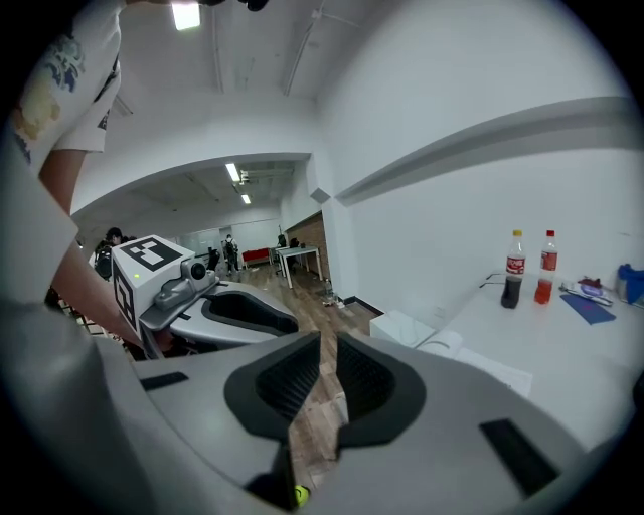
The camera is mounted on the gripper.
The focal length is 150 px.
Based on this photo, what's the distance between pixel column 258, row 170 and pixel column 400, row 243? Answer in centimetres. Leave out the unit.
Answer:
350
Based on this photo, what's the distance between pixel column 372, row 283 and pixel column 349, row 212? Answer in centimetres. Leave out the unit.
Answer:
92
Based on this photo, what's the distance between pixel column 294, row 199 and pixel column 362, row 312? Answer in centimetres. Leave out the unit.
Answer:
337
